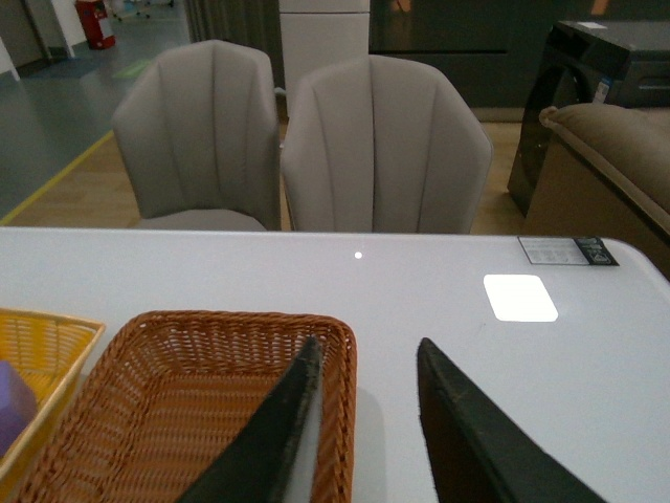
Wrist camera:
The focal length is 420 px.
Question: By how much does the camera's distance to the point at (345,172) exceed its distance to the point at (48,384) (inches)?
Answer: 20

Question: Is the point at (214,446) at a shallower depth than the point at (574,422)?
Answer: Yes.

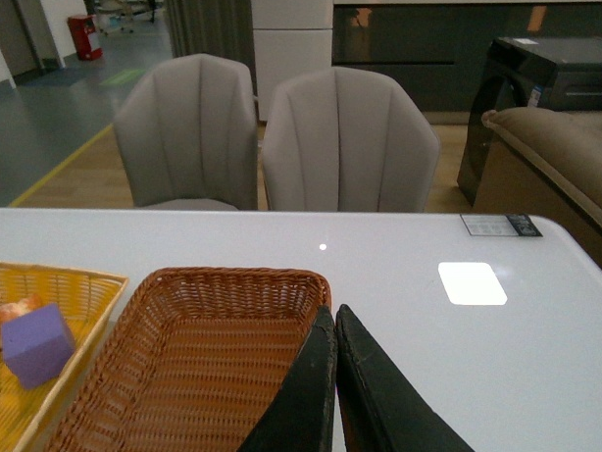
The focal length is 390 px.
Question: Is the point at (139,373) at a shallower depth than the point at (315,81)?
Answer: Yes.

